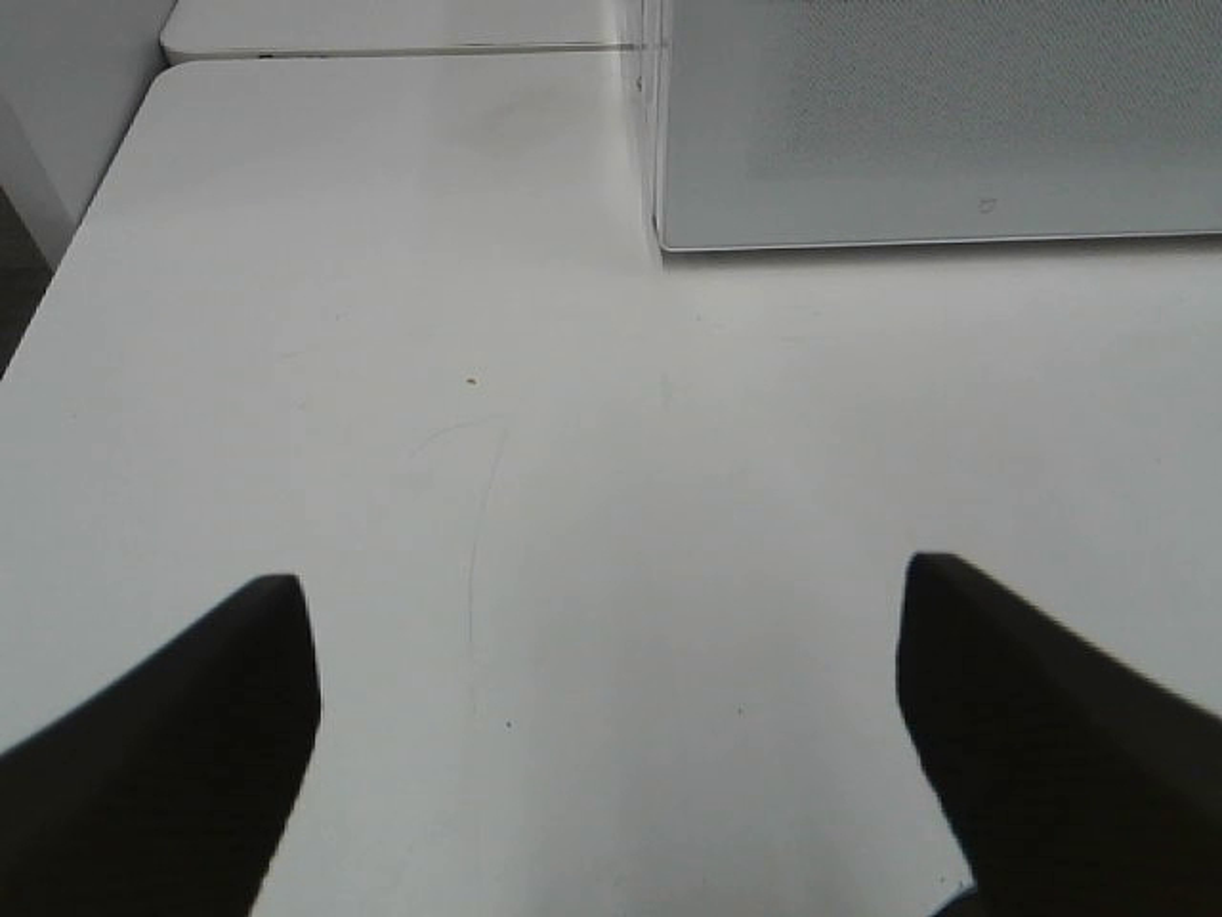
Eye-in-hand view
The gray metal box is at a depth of 0.467 metres.
